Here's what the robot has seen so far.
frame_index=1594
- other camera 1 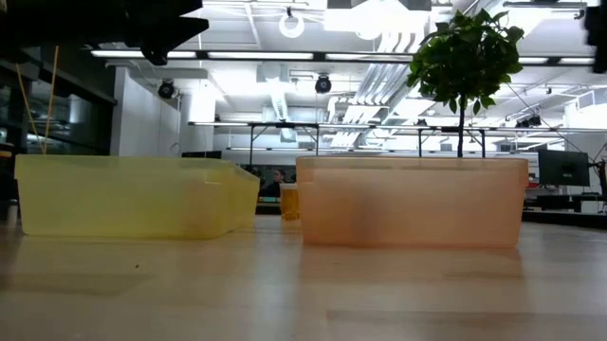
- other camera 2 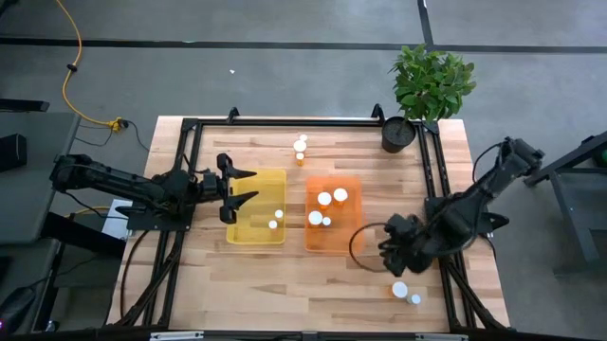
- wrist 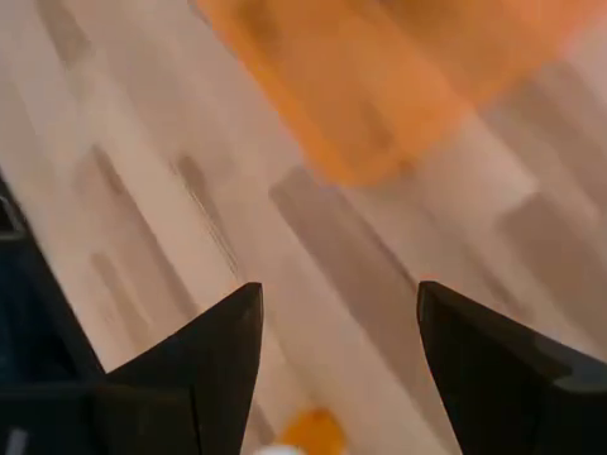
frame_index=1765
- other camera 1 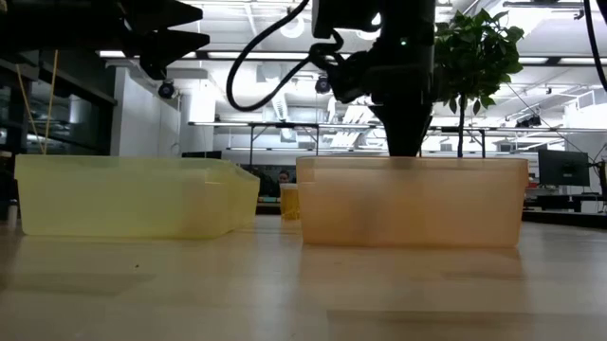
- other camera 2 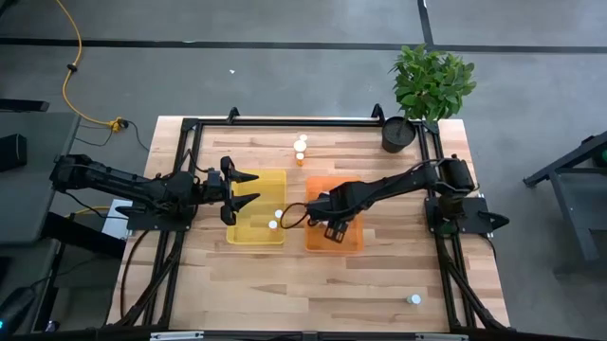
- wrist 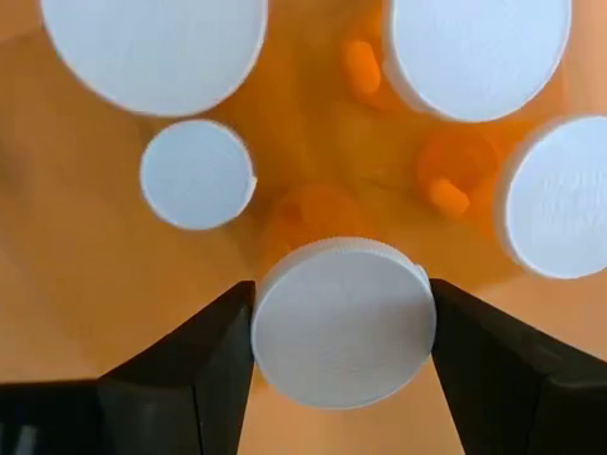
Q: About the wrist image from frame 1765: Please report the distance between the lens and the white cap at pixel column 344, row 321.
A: roughly 9.4 cm
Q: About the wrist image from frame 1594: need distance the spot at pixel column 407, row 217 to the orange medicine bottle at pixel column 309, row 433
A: roughly 14.7 cm
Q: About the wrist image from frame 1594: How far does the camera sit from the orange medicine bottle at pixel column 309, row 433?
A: roughly 25.6 cm
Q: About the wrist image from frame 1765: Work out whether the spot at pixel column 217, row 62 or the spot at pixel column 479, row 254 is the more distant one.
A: the spot at pixel column 479, row 254
